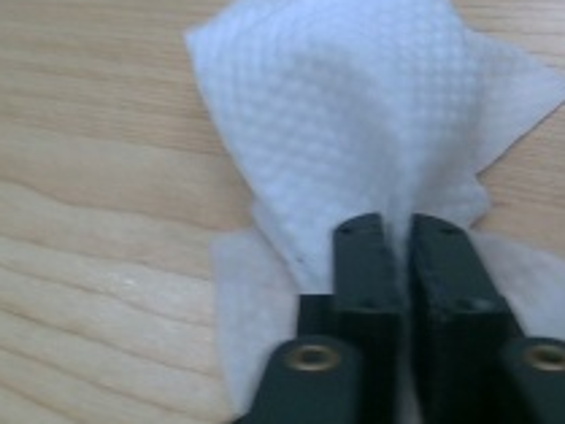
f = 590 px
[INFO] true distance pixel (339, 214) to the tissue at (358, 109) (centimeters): 1.9
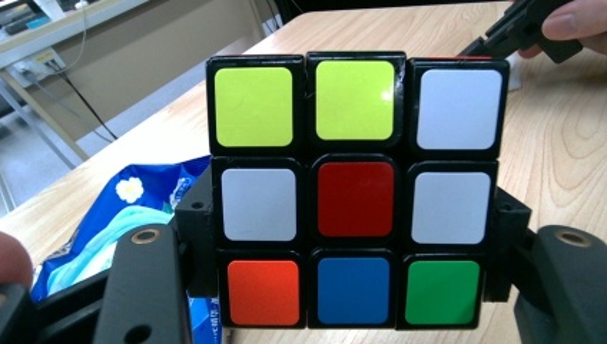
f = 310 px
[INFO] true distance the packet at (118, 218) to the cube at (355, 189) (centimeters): 22.9
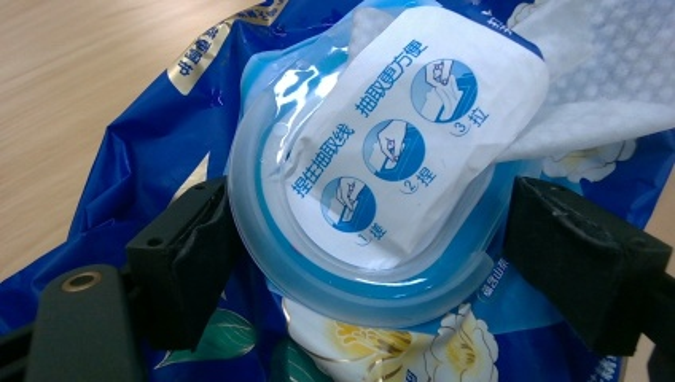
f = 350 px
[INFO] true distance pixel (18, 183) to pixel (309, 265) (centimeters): 13.2
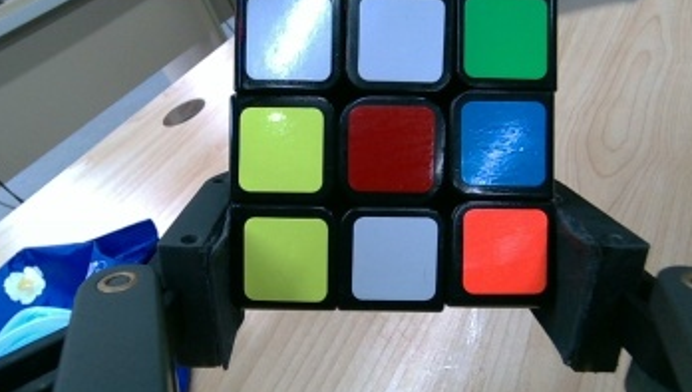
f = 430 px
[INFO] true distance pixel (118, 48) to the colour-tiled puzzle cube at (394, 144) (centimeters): 171.2
